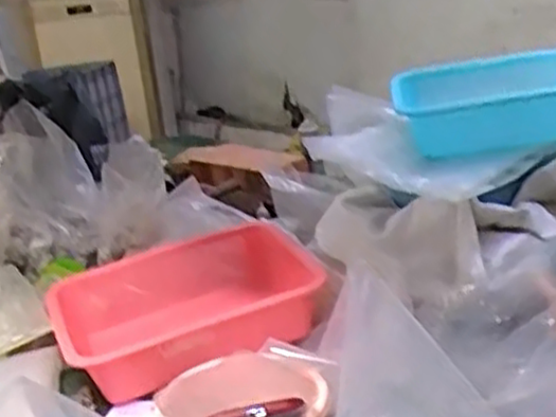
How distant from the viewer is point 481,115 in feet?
3.06

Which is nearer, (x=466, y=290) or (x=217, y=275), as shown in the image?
(x=466, y=290)

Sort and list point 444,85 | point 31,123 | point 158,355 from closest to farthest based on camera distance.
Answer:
point 158,355 < point 444,85 < point 31,123

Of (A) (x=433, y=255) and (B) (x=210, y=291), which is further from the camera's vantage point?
(B) (x=210, y=291)

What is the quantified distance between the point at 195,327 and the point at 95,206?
16.92 inches

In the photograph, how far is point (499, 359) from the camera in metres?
0.77

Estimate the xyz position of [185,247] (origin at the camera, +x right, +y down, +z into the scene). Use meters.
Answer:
(-0.123, 0.052, 1.057)

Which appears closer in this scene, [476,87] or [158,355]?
[158,355]

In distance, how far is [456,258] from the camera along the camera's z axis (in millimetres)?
889

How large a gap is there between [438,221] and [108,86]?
1.87 meters

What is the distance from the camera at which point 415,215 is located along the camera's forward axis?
37.02 inches

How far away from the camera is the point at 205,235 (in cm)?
107.0

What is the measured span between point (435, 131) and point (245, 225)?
28.7 cm

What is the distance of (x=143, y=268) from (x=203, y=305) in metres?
0.10

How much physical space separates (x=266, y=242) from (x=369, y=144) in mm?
193

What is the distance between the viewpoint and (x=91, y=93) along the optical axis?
243.6cm

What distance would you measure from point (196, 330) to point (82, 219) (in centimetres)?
43.8

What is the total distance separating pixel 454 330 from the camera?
820mm

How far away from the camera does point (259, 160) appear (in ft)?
5.02

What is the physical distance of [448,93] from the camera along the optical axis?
3.355ft

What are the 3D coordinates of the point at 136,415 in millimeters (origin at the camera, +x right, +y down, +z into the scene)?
(-152, 221, 844)

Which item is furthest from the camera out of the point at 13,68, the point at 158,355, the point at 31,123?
the point at 13,68

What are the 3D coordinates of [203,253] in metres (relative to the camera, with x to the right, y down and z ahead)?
(-0.100, 0.060, 1.060)
